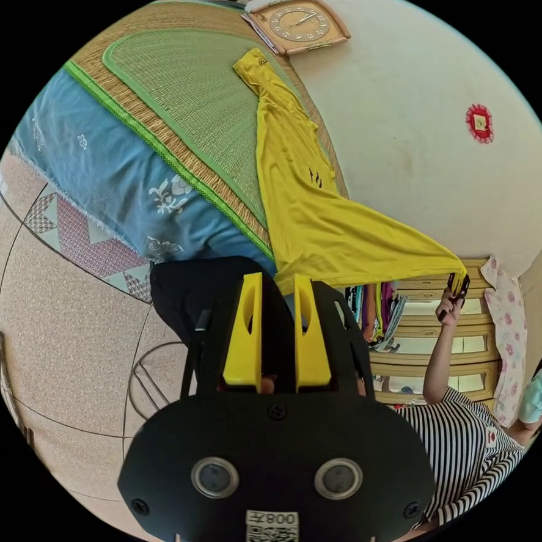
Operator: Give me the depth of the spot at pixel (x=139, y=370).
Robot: The scene depth at the spot at pixel (x=139, y=370) is 58.1cm.
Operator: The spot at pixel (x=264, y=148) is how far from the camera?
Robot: The distance between the lens and the spot at pixel (x=264, y=148) is 34.8cm.
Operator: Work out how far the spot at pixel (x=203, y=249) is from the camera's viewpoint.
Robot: The scene depth at the spot at pixel (x=203, y=249) is 34.3cm.
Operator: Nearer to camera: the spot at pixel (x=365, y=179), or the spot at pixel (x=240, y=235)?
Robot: Out of the spot at pixel (x=365, y=179) and the spot at pixel (x=240, y=235), closest to the camera is the spot at pixel (x=240, y=235).
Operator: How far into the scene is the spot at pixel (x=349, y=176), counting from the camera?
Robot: From the viewpoint of this photo, the spot at pixel (x=349, y=176) is 121.3cm away.
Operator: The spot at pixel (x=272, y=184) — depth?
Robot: Along the camera's viewing axis, the spot at pixel (x=272, y=184) is 36.2cm out.
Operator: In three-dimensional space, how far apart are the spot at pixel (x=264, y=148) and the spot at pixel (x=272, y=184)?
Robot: Straight-line distance, the spot at pixel (x=264, y=148) to the spot at pixel (x=272, y=184): 9.4cm.
